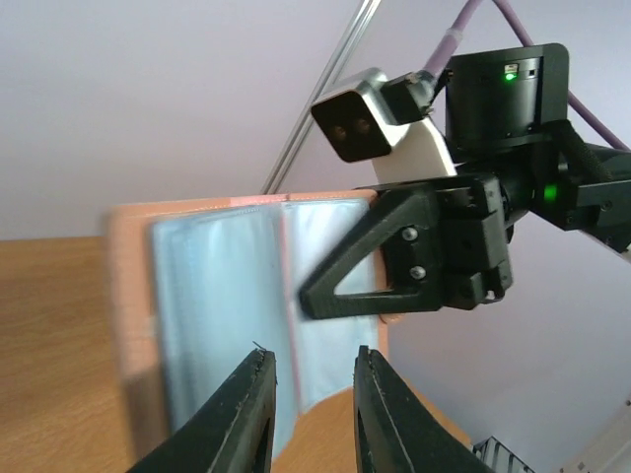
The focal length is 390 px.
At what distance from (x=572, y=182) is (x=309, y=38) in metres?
0.69

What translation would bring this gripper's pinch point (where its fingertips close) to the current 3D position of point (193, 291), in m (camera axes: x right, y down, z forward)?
(-0.041, -0.014, 0.035)

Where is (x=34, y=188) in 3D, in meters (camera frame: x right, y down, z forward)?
(-0.405, -0.065, 0.556)

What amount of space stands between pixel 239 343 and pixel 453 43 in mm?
186

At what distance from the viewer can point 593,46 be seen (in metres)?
0.64

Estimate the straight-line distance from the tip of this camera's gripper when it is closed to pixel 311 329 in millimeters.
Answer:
82

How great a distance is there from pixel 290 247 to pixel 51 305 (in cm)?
49.0

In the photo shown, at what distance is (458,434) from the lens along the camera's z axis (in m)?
0.72

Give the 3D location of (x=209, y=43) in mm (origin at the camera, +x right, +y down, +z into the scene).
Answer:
(-169, -311, 629)

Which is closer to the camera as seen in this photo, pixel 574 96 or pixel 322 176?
pixel 574 96

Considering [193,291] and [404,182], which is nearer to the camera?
[193,291]

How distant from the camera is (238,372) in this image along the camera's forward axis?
0.255 ft

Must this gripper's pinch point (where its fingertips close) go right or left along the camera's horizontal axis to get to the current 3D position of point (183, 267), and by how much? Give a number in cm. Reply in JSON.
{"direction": "left", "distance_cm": 4.3}

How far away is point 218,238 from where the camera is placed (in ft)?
0.45

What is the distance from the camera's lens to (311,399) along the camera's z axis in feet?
0.57

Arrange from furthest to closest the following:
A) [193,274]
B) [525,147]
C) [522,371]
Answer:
[522,371] → [525,147] → [193,274]

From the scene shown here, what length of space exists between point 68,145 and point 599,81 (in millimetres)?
845

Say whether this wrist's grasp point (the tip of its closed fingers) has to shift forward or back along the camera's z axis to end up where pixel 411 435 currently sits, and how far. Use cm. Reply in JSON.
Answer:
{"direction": "back", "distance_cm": 3.8}

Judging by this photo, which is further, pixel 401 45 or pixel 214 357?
pixel 401 45

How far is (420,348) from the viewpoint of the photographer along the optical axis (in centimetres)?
82.0

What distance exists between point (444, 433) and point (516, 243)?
29.81 inches

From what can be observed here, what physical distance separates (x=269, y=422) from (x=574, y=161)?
249 mm

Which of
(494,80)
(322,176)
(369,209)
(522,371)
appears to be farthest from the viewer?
(322,176)

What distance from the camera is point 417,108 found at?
0.19m

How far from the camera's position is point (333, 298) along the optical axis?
17.9cm

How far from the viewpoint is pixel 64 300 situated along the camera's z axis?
0.53m

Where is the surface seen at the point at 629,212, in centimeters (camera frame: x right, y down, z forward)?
(19.9, -1.3, 24.0)
